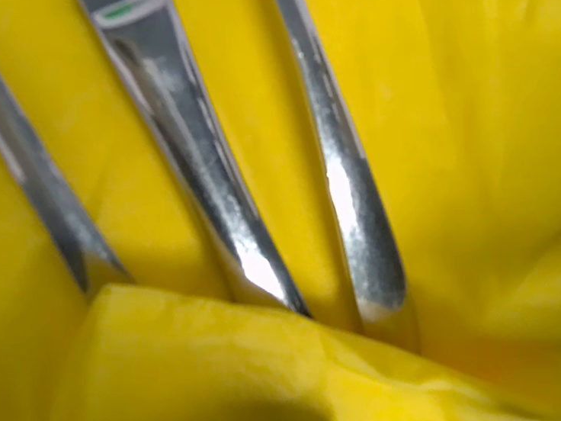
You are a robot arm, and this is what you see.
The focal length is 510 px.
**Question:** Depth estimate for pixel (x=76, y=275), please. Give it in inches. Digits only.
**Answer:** 3.0

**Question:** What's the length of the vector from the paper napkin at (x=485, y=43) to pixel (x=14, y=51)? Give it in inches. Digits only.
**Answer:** 3.3

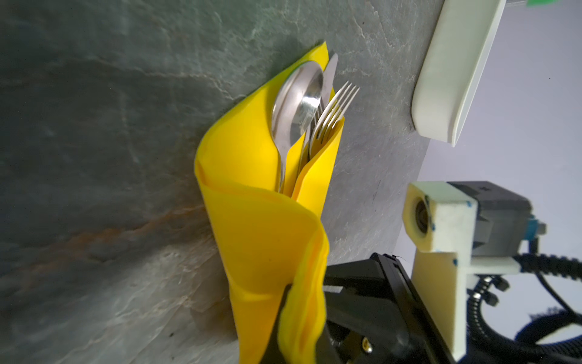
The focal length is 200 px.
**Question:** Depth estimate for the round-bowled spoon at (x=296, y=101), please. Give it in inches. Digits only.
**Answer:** 4.4

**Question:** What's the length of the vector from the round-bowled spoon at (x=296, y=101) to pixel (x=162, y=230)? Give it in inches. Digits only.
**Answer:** 3.4

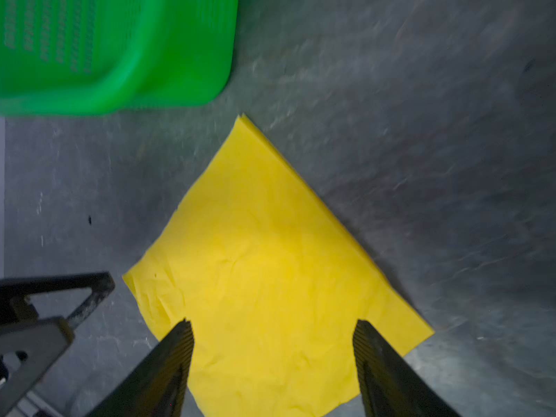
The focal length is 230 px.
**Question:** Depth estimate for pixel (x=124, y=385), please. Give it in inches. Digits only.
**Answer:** 2.4

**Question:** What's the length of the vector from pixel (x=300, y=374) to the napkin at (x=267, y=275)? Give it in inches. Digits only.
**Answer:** 2.8

